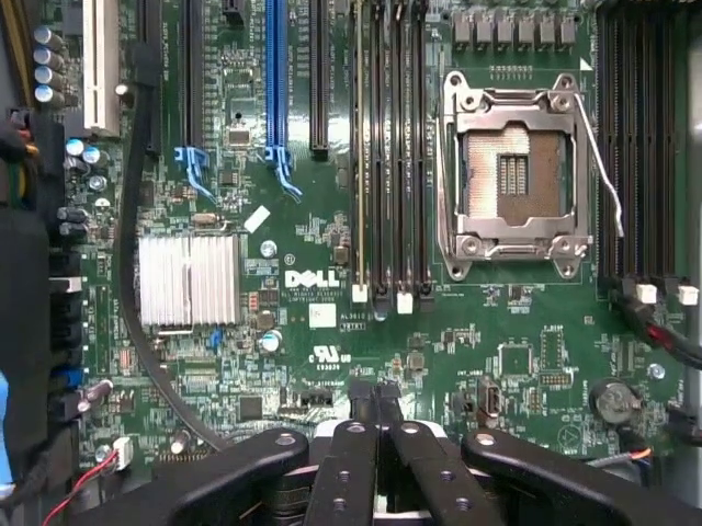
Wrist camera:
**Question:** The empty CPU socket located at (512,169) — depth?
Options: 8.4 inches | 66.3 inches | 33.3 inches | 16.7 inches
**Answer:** 8.4 inches

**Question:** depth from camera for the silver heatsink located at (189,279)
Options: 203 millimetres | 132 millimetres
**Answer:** 203 millimetres

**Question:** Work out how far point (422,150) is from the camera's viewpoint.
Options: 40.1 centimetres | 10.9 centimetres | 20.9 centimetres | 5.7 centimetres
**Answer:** 20.9 centimetres

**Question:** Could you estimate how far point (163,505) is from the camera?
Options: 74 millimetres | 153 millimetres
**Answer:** 74 millimetres

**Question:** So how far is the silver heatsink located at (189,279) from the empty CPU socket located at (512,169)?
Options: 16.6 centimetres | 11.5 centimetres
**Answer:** 16.6 centimetres

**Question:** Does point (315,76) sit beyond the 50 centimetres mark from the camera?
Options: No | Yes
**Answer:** No

